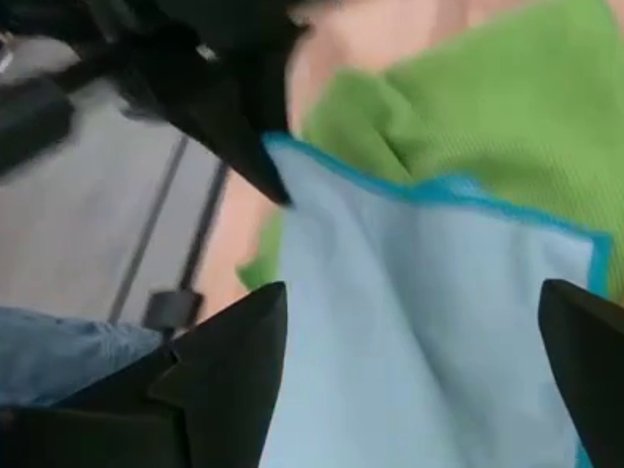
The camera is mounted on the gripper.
Along the image's horizontal axis, which side of the jaws does the green towel at pixel 507,108 fall on?
Answer: right
Should the gripper move down or up in the image if it needs to back off from the green towel at pixel 507,108?
Answer: down
quick one: in the image, would the light blue towel at pixel 421,411 go down or up to get to the green towel at pixel 507,108?
Answer: up
